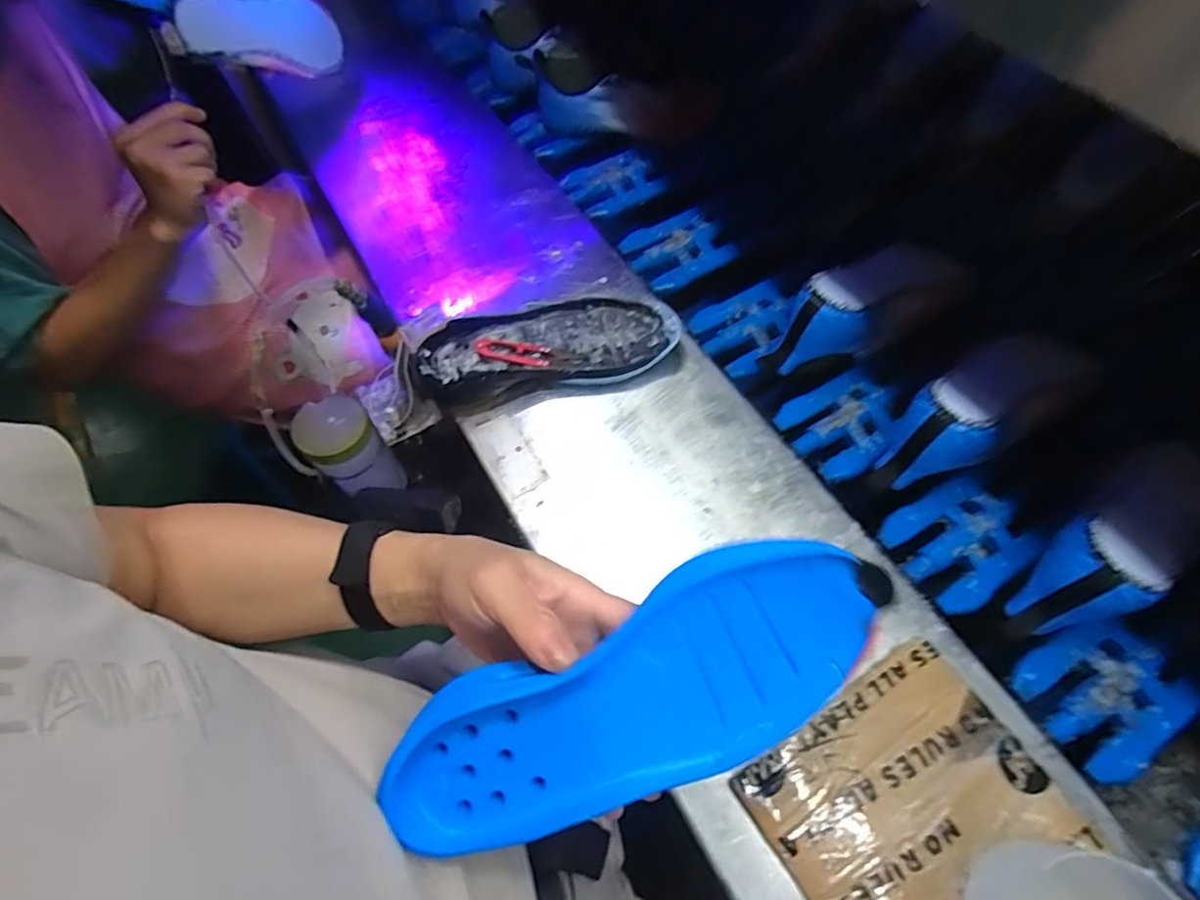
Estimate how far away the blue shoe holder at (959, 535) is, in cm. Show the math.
Opposite edges: (912, 582), (1015, 501)
True size ≈ 11.1 cm
Apparent size = √((1015 - 912)² + (582 - 501)²) = 131 px
Focal length ≈ 580 px
Depth = focal length × true size / apparent size = 580 × 11.1 / 131 = 49.1 cm
